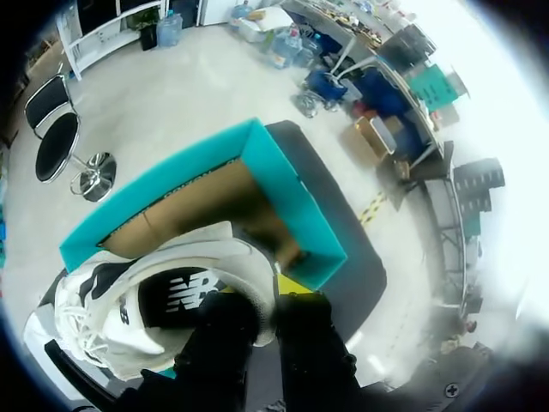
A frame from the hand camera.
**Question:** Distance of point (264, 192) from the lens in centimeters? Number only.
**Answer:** 41.6

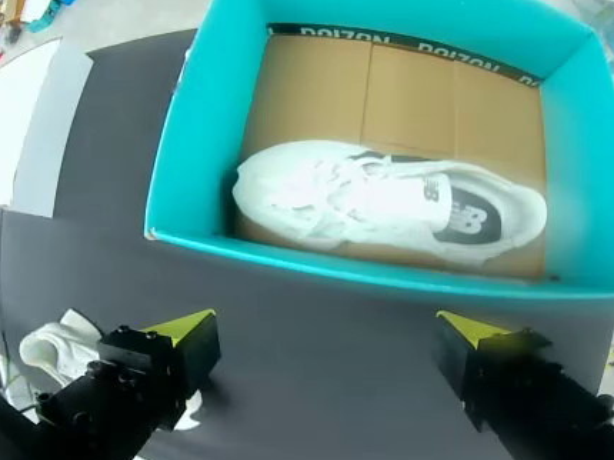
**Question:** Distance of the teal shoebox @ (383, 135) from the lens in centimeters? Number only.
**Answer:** 32.8

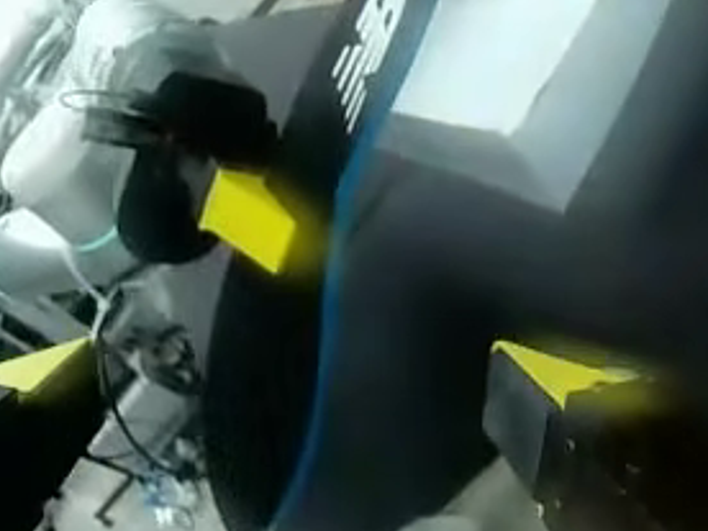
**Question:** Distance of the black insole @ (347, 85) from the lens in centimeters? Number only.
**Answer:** 17.8

